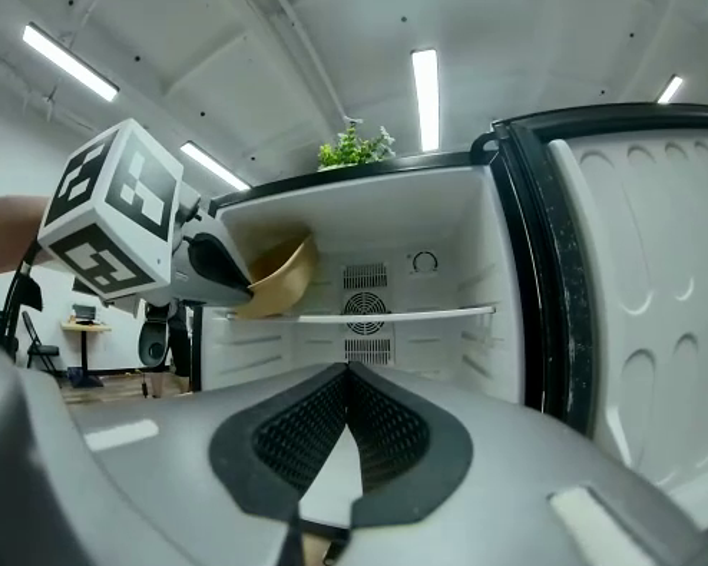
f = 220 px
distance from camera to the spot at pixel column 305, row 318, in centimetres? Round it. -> 27 centimetres
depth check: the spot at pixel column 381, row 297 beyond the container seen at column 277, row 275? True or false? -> true
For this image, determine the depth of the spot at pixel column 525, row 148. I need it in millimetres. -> 142 millimetres
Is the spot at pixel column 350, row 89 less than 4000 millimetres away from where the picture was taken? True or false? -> true
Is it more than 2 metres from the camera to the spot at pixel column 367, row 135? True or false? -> true
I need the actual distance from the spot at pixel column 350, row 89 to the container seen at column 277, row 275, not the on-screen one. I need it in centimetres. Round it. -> 294 centimetres
